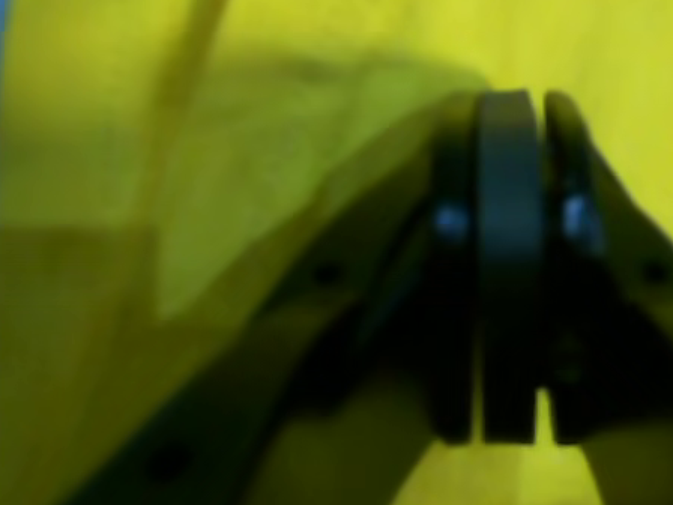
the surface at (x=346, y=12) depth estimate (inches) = 5
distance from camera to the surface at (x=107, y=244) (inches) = 5
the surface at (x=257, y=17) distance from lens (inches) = 5
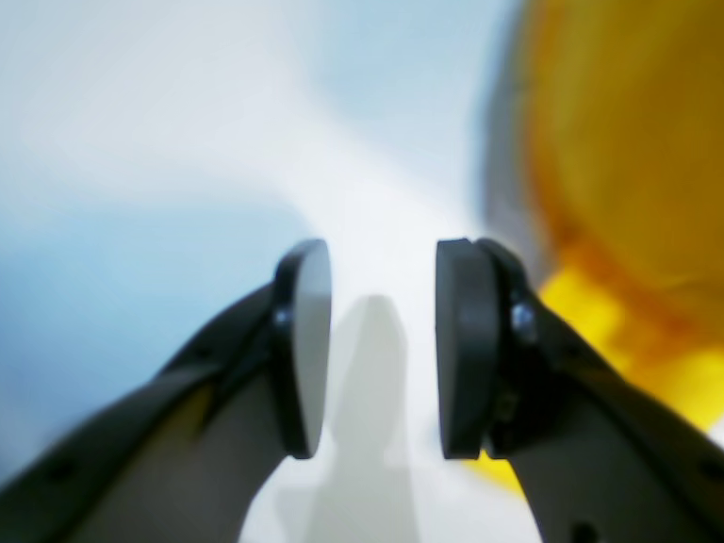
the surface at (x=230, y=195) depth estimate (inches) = 7
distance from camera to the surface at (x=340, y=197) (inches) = 7
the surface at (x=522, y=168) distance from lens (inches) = 7
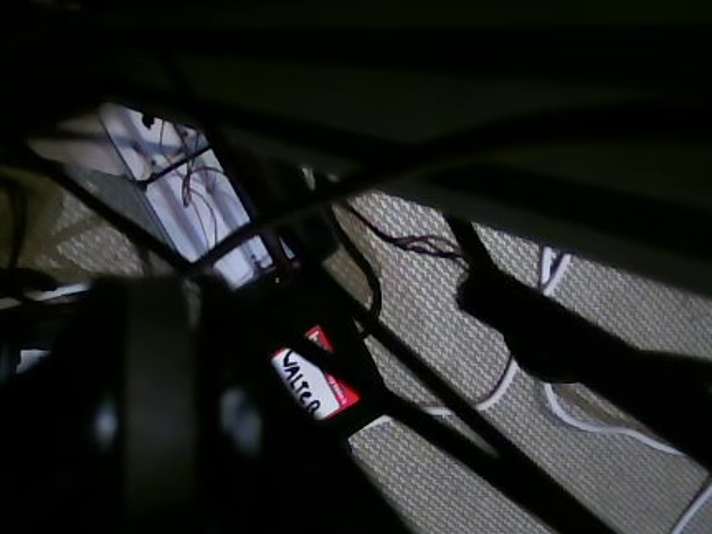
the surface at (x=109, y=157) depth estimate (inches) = 25
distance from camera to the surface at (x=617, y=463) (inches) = 39
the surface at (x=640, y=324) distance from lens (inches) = 37
